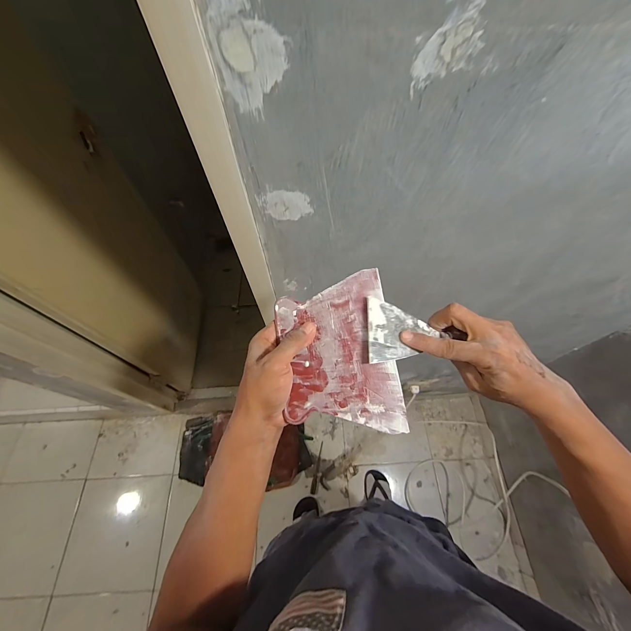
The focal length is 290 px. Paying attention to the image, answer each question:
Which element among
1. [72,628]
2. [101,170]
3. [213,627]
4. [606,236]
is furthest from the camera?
[72,628]

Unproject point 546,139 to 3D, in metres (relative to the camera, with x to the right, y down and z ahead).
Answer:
(0.235, -0.179, 0.291)

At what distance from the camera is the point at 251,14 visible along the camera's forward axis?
0.209 m

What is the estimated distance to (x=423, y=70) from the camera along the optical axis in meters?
0.239

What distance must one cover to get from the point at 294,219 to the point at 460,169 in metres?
0.203

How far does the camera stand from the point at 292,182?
33.3 centimetres

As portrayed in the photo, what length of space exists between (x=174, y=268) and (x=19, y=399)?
94.8 centimetres

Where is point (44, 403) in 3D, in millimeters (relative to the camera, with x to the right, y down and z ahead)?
(-1317, 430, 1388)

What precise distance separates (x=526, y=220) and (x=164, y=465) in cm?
168.9

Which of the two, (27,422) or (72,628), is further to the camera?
(27,422)

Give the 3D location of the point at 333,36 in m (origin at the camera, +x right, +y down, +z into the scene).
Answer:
(0.014, -0.216, 0.221)

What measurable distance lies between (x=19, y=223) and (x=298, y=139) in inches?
32.27

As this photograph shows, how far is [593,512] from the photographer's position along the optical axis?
292 millimetres

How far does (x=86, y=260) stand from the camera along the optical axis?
899 millimetres

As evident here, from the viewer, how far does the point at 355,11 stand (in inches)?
8.22

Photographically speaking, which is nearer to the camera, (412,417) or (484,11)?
(484,11)

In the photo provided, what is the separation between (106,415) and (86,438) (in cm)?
13.8

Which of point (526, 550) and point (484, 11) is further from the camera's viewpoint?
point (526, 550)

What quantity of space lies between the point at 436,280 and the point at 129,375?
1153 mm

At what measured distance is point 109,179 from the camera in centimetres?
96.9

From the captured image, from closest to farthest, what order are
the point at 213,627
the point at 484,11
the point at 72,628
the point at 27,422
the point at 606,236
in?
1. the point at 484,11
2. the point at 213,627
3. the point at 606,236
4. the point at 72,628
5. the point at 27,422

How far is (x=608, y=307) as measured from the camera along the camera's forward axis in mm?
618

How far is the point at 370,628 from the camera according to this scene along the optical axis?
0.752 feet
